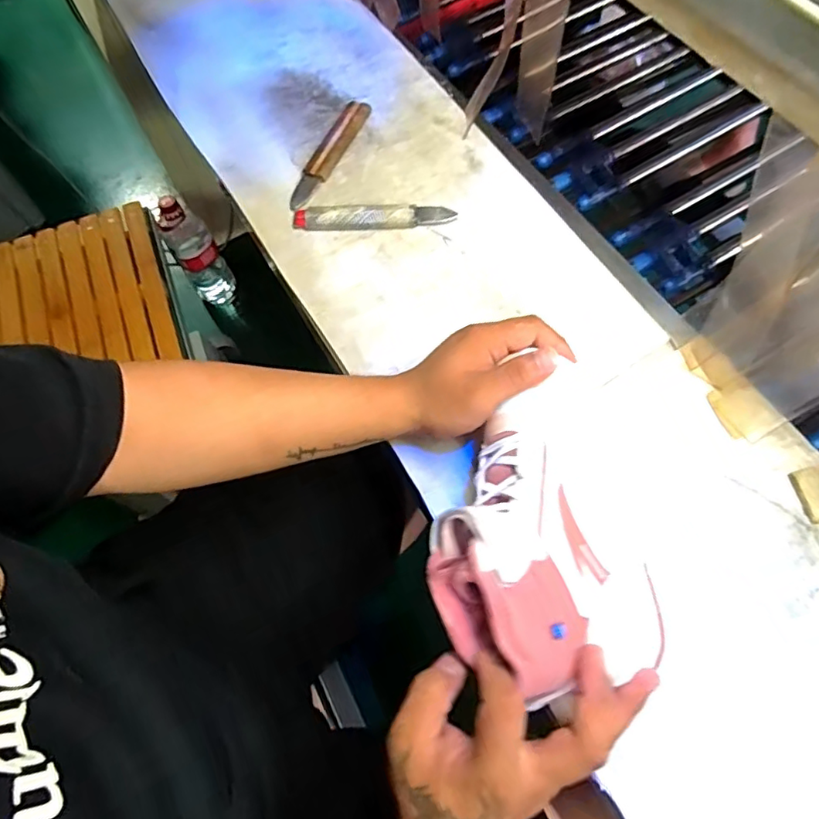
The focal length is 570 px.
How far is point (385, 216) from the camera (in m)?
0.580
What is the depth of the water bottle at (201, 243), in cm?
135.0
